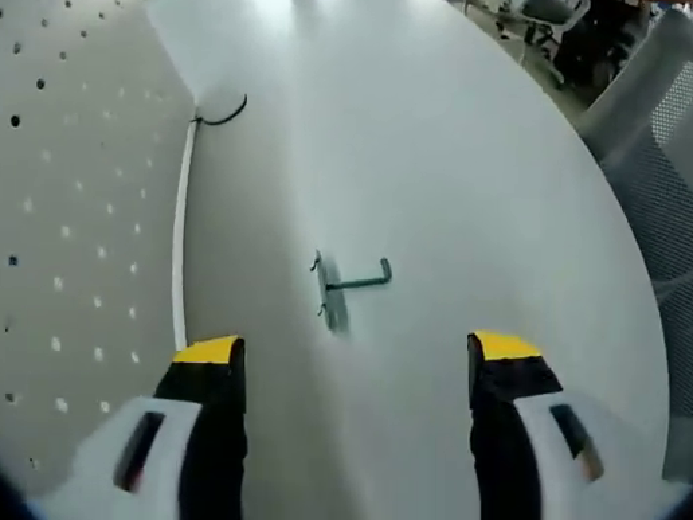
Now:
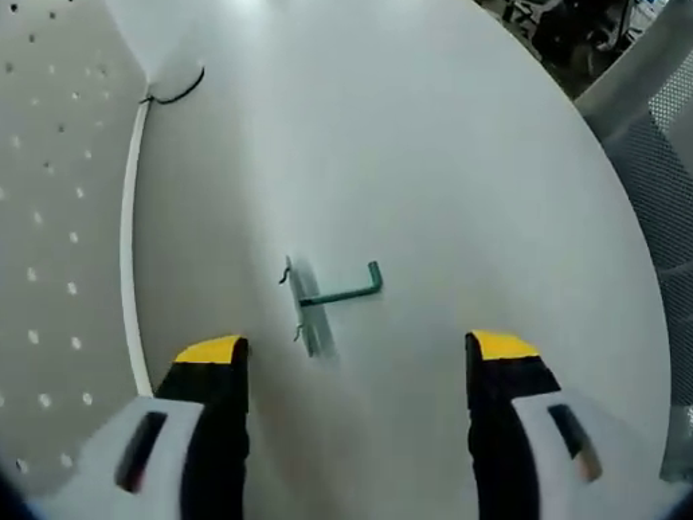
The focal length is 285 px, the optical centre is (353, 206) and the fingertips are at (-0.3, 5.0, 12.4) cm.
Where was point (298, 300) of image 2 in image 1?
[324, 284]
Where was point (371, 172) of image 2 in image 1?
[388, 185]
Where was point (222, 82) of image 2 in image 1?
[263, 107]
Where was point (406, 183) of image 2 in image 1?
[416, 194]
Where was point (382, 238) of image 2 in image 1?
[394, 238]
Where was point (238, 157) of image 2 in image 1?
[278, 172]
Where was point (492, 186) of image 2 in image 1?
[492, 199]
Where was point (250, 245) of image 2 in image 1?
[285, 242]
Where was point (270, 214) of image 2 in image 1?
[304, 216]
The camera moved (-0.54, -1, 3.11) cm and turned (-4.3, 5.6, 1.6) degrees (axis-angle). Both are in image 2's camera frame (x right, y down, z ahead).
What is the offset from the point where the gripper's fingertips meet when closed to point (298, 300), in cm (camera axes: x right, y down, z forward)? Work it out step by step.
Match in image 1: (324, 284)
Lens distortion: small
Corrected for the turn = (324, 284) rotated by (4.3, -5.6, -1.6) degrees = (298, 264)
Disparity in y = 264 - 300 = -36 px
Pixels from centre = 264 - 206 = 58 px
Depth = (focal length * move down - pixels from centre * move ahead) / disparity = (285 * (-1) - 58 * 3.11) / (-36) = (-285 - 180.38) / (-36) = -465.38 / (-36) = 12.9 cm
Right of the camera ≈ -2.6 cm
Down from the camera ≈ 4.5 cm
From the fingertips = (right, down, depth) - fingertips = (-2.6, 4.5, 12.9) - (-0.3, 5.0, 12.4) = (-2.3, -0.5, 0.5) cm
Between the fingers? maybe
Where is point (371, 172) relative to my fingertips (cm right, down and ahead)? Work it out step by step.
Match in image 1: (388, 185)
Lens distortion: small
Corrected for the turn = (388, 185) rotated by (4.3, -5.6, -1.6) degrees = (359, 163)
Disparity in x = 359 - 371 = -12 px
Pixels from centre = 359 - 353 = 6 px
Depth = (focal length * move right - pixels from centre * move ahead) / disparity = (285 * (-0.54) - 6 * 3.11) / (-12) = (-153.9 - 18.66) / (-12) = -172.56 / (-12) = 14.4 cm
Right of the camera = (x - centre x) * depth / focal length = (371 - 353) * 14.4 / 285 = 0.9 cm
Down from the camera = (y - centre y) * depth / focal length = (172 - 206) * 14.4 / 285 = -1.7 cm
From the fingertips = (right, down, depth) - fingertips = (0.9, -1.7, 14.4) - (-0.3, 5.0, 12.4) = (1.2, -6.7, 2.0) cm
Between the fingers? no
